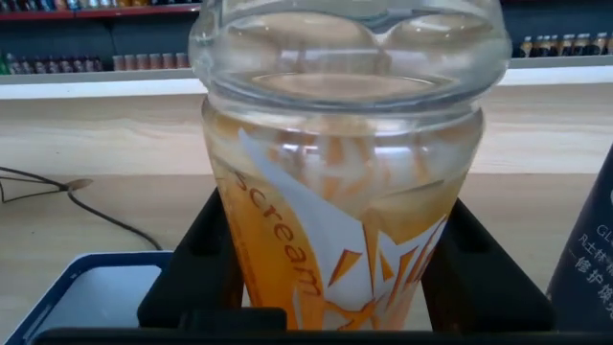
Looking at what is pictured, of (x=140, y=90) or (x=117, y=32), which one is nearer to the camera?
(x=140, y=90)

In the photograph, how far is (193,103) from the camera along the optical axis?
0.442m

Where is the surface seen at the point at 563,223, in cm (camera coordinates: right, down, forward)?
(28.7, 5.7, 34.4)

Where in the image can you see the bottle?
(345, 192)

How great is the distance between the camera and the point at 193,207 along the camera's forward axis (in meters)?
0.404

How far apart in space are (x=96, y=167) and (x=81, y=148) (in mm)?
37

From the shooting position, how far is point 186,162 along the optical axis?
49.2 cm

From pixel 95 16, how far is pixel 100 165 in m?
1.573

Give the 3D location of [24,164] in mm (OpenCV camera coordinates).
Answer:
(-484, -14, 533)

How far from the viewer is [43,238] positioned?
1.173ft

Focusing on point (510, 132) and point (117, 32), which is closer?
point (510, 132)

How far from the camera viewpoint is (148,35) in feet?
6.079

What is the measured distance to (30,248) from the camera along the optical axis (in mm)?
342

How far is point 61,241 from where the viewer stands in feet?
1.144

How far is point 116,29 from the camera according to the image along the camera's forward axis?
1.823 metres

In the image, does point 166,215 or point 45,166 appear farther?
point 45,166

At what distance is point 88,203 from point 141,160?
101 millimetres

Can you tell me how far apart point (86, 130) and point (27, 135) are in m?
0.111

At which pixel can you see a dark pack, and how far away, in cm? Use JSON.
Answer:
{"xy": [586, 259], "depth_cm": 13.3}
